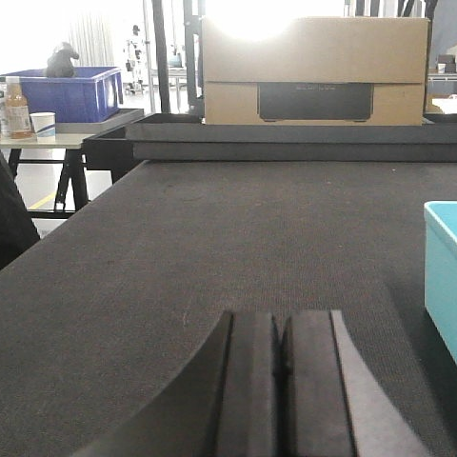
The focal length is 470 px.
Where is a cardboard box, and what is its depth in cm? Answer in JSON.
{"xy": [324, 59], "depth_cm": 96.7}
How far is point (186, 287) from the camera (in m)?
0.50
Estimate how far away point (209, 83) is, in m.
0.98
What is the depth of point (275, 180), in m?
0.88
